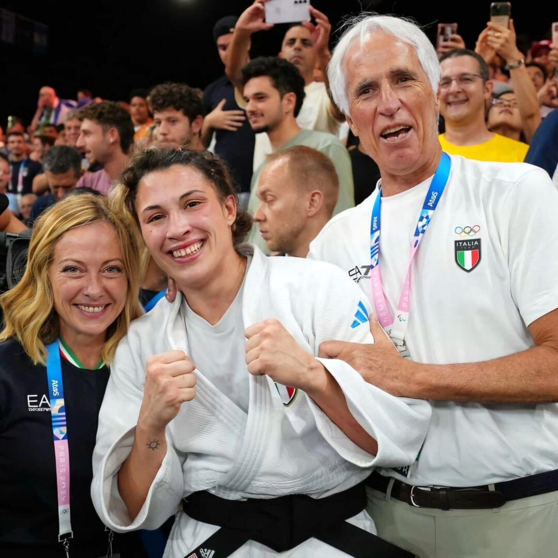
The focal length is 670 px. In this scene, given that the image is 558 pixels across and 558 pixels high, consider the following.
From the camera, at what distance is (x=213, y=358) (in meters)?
1.91

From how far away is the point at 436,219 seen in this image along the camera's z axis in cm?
185

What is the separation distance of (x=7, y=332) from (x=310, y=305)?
1023mm

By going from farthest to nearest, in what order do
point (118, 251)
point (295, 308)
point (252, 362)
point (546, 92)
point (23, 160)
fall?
point (23, 160) > point (546, 92) > point (118, 251) > point (295, 308) > point (252, 362)

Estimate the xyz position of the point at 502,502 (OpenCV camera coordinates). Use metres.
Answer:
(0.58, 0.57, 1.73)

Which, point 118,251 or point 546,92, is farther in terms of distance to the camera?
point 546,92

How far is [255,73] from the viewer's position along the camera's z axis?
4.38 metres

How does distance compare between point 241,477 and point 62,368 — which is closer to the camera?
point 241,477

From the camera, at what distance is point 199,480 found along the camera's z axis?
1822mm

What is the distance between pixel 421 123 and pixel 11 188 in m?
7.20

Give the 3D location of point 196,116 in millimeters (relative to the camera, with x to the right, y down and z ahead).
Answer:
(-611, -1201, 4961)

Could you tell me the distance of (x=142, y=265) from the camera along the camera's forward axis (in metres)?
2.33

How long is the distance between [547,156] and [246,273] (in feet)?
4.64

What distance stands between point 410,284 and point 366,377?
0.99ft

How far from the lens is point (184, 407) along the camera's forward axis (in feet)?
6.08

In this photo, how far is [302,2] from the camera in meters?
4.30

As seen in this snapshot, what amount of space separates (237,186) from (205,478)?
0.98m

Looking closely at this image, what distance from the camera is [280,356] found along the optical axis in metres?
1.57

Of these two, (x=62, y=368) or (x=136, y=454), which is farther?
(x=62, y=368)

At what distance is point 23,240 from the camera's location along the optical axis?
2457 mm

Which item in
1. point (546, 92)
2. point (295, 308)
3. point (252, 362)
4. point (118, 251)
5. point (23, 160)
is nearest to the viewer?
point (252, 362)

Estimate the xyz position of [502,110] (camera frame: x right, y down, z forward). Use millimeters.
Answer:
(1456, -1095, 4367)

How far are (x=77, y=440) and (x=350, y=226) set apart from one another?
3.50ft
